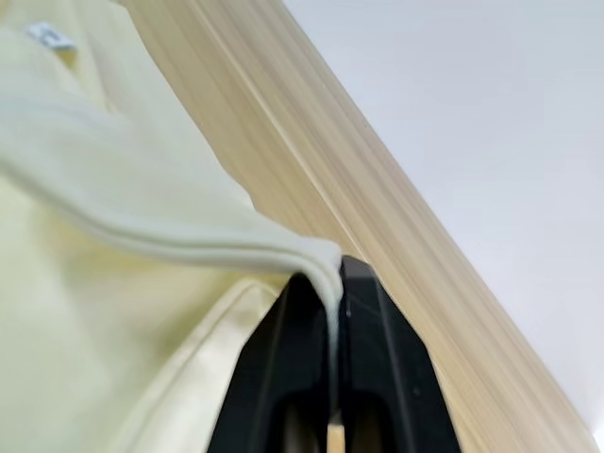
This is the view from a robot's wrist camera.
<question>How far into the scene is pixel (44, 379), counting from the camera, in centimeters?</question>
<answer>Estimated at 14.3 centimeters.</answer>
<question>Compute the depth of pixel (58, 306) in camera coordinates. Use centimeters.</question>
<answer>Pixel (58, 306) sits about 15.7 centimeters away.</answer>
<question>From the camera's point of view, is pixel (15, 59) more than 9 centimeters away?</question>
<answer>Yes</answer>
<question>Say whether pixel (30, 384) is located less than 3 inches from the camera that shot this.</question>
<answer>No</answer>
